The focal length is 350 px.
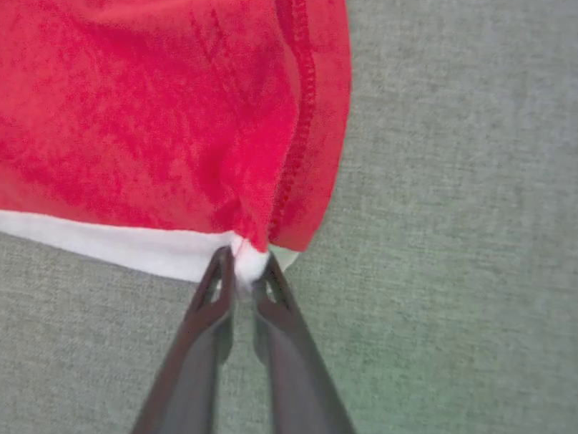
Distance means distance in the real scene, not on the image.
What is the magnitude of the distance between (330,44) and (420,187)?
0.153 feet

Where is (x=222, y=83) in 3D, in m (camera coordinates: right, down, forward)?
(-0.019, -0.038, 0.099)

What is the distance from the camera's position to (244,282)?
0.306 ft

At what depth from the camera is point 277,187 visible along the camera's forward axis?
95 millimetres

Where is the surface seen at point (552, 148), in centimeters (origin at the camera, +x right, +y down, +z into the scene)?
(7.1, -1.9, 10.3)

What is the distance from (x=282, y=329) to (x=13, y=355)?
0.092 metres

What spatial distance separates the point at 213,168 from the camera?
0.100 m

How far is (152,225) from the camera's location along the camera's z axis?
101mm

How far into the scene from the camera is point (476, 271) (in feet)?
0.331

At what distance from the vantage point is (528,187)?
0.103 metres

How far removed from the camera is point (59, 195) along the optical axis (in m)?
0.100

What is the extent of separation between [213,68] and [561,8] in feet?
0.333

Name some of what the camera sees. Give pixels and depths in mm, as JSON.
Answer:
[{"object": "garment", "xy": [73, 99], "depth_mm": 100}]

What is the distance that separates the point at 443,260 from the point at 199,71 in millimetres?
86

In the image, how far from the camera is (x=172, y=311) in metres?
0.102
